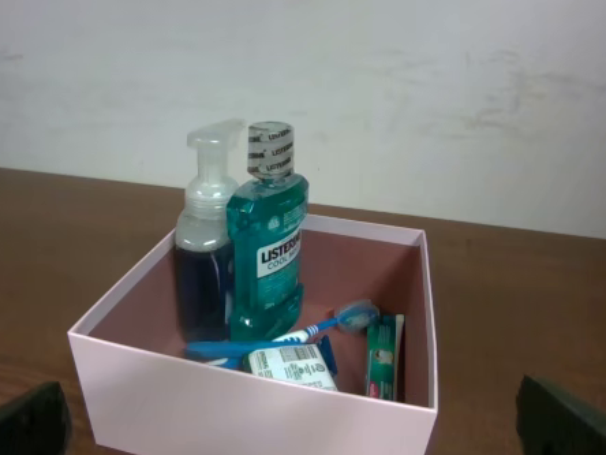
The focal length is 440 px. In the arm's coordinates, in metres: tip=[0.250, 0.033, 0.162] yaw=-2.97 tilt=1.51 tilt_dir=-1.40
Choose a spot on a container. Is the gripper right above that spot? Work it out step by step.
Container: at (257, 407)
Going straight down, the gripper lands: below the image
Gap right in the image ≈ -0.009 m
Gap up in the image ≈ 0.091 m
Image right, in the arm's axes = (cos(yaw), sin(yaw)) = (cos(-2.97), sin(-2.97)) = (-0.985, -0.171)
Image up, in the arm's axes = (-sin(yaw), cos(yaw)) = (0.171, -0.985)
Move = gap right × image right + gap up × image up = -0.009 × (-0.985, -0.171) + 0.091 × (0.171, -0.985) = (0.024, -0.088) m
New position = tip + move = (0.250, 0.033) + (0.024, -0.088) = (0.274, -0.055) m
Length of the move = √(0.024² + (-0.088)²) = 0.091 m
Lined up (within 0.02 m)? 0.091 ≥ 0.02, so no
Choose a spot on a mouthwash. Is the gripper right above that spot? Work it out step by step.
Mouthwash: at (266, 258)
Going straight down, the gripper lands: below the image
Gap right in the image ≈ -0.008 m
Gap up in the image ≈ 0.211 m
Image right, in the arm's axes = (cos(yaw), sin(yaw)) = (cos(-2.97), sin(-2.97)) = (-0.985, -0.171)
Image up, in the arm's axes = (-sin(yaw), cos(yaw)) = (0.171, -0.985)
Move = gap right × image right + gap up × image up = -0.008 × (-0.985, -0.171) + 0.211 × (0.171, -0.985) = (0.044, -0.206) m
New position = tip + move = (0.250, 0.033) + (0.044, -0.206) = (0.294, -0.173) m
Length of the move = √(0.044² + (-0.206)²) = 0.211 m
Lined up (within 0.02 m)? 0.211 ≥ 0.02, so no
